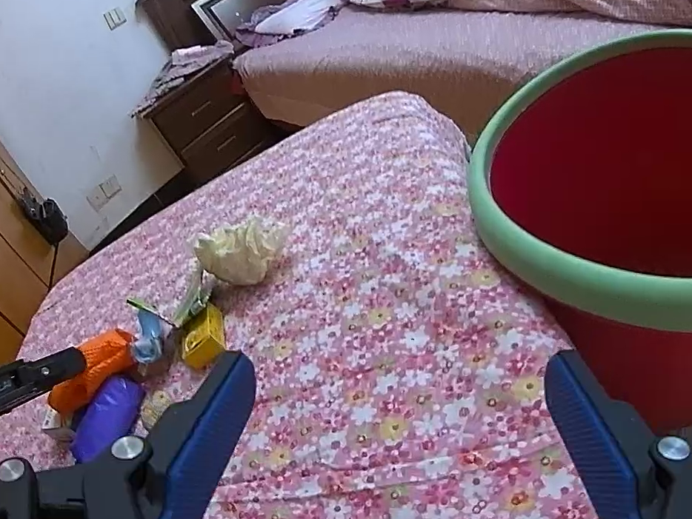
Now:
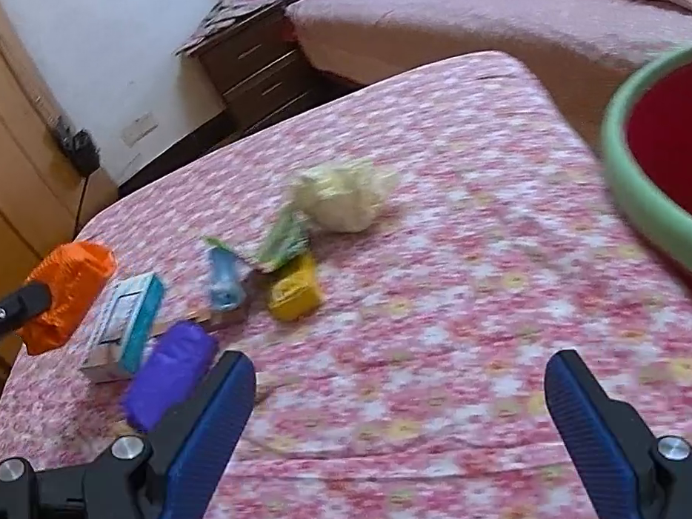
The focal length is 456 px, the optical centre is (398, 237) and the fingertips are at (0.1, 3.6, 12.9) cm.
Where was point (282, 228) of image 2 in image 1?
[194, 286]
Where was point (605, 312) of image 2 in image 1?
[455, 339]
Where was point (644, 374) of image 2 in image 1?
[488, 396]
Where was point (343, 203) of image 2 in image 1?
[235, 260]
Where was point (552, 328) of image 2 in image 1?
[407, 358]
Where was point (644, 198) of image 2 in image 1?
[496, 225]
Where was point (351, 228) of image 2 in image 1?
[247, 281]
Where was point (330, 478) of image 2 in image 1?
[225, 501]
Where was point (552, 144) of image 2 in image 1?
[429, 180]
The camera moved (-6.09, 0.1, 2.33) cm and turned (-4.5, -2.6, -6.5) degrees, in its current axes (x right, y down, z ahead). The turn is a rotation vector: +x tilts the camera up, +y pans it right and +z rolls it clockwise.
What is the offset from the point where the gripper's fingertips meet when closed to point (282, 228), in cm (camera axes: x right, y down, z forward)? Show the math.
Same point in image 1: (194, 286)
Lens distortion: too large to triangulate
Depth by eye ~ 28.9 cm
Right of the camera ~ -7.5 cm
Down from the camera ~ -0.6 cm
Offset = (right, down, depth) - fingertips = (-7.5, -0.6, 28.9) - (0.1, 3.6, 12.9) = (-7.6, -4.2, 16.0) cm
Is that point where the fingertips would close? no
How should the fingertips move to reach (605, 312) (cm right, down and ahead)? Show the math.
Same point in image 1: (455, 339)
Lens distortion: too large to triangulate
Depth by eye ~ 18.6 cm
Right of the camera ~ 9.2 cm
Down from the camera ~ 3.4 cm
Offset = (right, down, depth) - fingertips = (9.2, 3.4, 18.6) - (0.1, 3.6, 12.9) = (9.1, -0.2, 5.7) cm
Is that point where the fingertips would close? no
